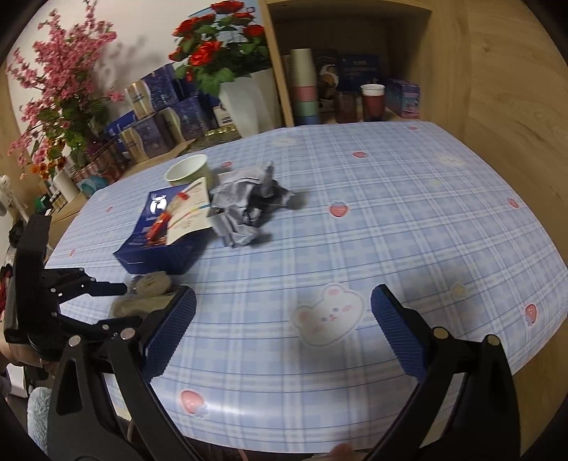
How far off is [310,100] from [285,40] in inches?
14.30

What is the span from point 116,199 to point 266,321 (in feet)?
1.850

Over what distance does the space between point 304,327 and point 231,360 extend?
2.84 inches

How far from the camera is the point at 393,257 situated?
0.208m

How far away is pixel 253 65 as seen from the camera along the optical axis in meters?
0.420

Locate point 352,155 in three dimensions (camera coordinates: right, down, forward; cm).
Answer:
(12.3, -13.1, 37.0)

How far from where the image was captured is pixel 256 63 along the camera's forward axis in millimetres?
420

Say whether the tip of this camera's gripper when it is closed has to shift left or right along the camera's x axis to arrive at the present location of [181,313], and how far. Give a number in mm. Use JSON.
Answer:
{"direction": "left", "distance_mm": 49}

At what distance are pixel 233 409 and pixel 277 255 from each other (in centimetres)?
16.7

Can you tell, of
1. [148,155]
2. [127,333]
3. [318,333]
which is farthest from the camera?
[148,155]

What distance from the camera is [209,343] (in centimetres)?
17.8

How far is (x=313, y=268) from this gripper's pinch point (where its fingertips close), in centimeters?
9.5

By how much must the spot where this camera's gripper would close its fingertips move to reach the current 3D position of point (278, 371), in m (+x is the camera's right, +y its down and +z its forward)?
(-0.006, 0.083, 0.023)

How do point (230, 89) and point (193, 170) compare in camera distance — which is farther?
point (230, 89)

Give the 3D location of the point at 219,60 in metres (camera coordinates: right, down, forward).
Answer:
(-0.149, -0.382, 0.377)

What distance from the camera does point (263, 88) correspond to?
467 millimetres

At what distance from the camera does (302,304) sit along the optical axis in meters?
0.194

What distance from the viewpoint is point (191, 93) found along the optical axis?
649 millimetres

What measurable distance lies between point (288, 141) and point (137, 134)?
641mm

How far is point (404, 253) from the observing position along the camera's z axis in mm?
208

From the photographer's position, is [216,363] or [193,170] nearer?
[216,363]

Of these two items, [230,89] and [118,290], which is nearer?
[118,290]

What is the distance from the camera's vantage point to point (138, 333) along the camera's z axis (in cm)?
6.3

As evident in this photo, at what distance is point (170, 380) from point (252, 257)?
0.166 meters

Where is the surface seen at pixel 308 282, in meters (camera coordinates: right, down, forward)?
(0.023, 0.054, 0.210)

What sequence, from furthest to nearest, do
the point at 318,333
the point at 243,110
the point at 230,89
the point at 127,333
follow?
the point at 243,110, the point at 230,89, the point at 318,333, the point at 127,333

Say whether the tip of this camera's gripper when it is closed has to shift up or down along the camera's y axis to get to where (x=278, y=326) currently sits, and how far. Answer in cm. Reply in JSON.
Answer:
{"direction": "down", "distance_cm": 5.2}
